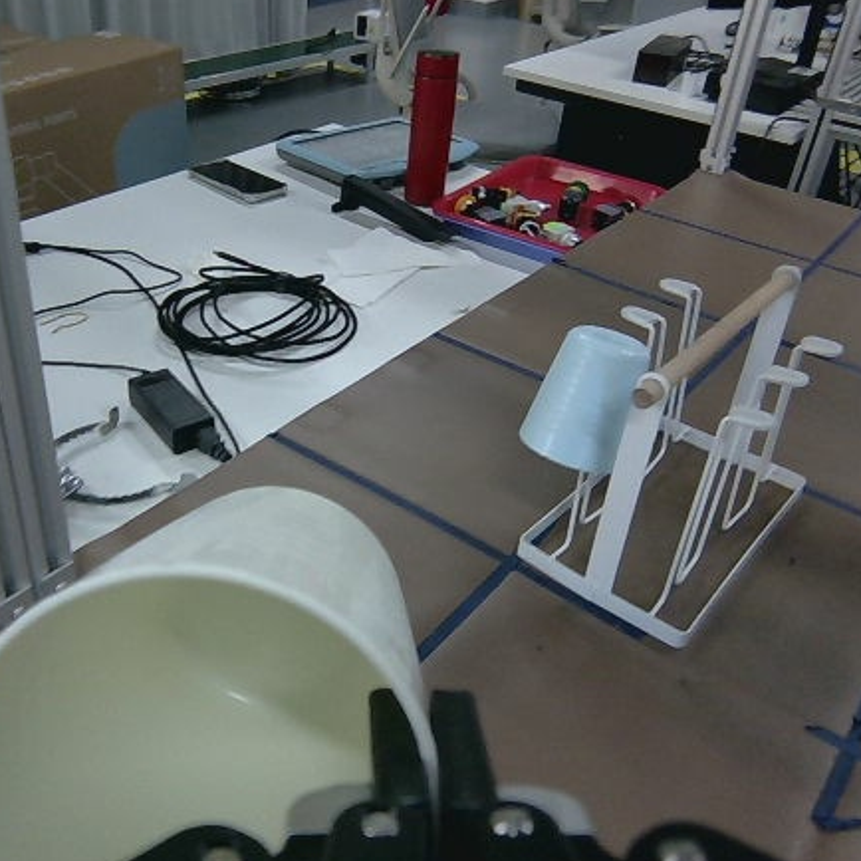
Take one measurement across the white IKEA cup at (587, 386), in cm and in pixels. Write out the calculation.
Actual size ≈ 9.6 cm
Opposite edges: (560, 462), (608, 329)
Apparent size = sqrt((608 - 560)^2 + (462 - 329)^2) = 141 px
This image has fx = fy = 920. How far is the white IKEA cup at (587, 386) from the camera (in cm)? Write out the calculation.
Distance from the camera = focal length * actual size / apparent size = 920 * 9.6 / 141 = 62.6 cm
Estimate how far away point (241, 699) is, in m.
0.21
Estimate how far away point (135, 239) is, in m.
1.26
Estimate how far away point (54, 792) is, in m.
0.17
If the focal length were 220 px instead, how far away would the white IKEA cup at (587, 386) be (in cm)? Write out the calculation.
Distance from the camera = focal length * actual size / apparent size = 220 * 9.6 / 141 = 15.0 cm
